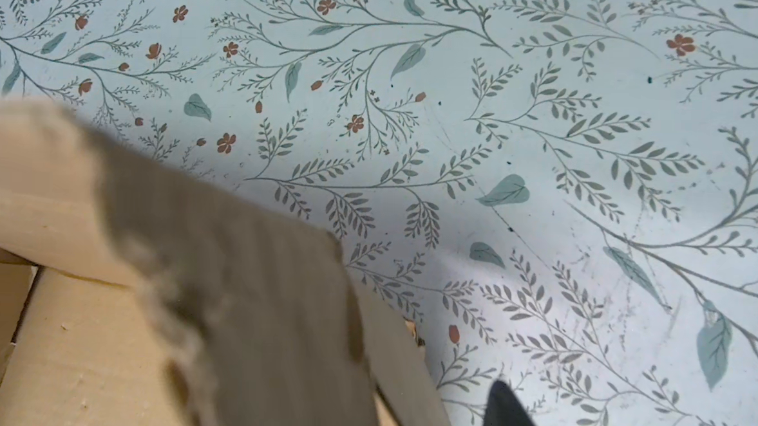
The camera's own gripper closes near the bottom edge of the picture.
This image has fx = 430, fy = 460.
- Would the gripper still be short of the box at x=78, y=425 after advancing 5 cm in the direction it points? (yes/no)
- Yes
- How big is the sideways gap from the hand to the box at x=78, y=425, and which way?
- Left: 20.2 cm
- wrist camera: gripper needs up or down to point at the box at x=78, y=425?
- Down
